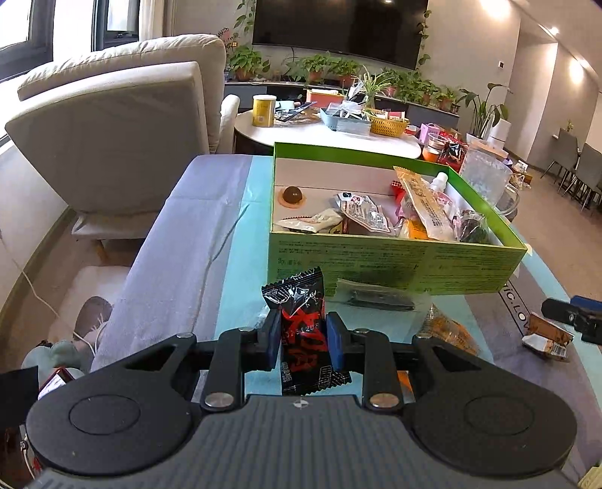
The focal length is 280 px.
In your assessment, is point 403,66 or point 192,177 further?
point 403,66

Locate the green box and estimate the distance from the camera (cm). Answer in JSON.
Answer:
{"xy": [395, 263], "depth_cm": 23.7}

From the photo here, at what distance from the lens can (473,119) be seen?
8.291 ft

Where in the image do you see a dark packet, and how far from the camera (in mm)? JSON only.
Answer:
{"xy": [376, 297], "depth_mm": 237}

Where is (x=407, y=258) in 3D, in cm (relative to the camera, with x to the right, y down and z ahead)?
(9.3, 0.6, 23.3)

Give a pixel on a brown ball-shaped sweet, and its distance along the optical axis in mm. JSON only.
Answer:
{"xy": [292, 196], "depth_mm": 369}

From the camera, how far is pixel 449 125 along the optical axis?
2474 millimetres

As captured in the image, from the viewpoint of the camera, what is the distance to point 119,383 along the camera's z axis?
0.187 ft

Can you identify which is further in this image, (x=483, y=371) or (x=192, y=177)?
(x=192, y=177)

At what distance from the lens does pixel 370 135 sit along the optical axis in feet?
3.412

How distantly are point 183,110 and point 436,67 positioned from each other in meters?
2.871

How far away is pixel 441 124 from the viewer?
246.5 cm

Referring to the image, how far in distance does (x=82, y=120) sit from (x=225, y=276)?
557mm

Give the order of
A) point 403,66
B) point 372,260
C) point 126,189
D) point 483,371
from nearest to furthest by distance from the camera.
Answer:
1. point 483,371
2. point 372,260
3. point 126,189
4. point 403,66

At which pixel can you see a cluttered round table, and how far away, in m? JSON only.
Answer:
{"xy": [327, 132], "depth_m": 0.993}

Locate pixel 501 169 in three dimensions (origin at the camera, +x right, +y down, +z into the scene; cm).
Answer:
(32.5, -13.3, 35.6)

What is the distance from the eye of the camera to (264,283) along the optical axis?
0.262m

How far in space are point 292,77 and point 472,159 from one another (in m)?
2.328

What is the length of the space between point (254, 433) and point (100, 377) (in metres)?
0.046

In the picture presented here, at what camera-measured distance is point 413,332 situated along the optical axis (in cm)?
23.3

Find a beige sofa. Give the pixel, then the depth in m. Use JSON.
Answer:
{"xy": [113, 132], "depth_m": 0.503}

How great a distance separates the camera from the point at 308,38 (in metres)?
1.983

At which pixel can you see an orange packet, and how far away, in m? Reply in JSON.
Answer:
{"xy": [448, 331], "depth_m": 0.206}
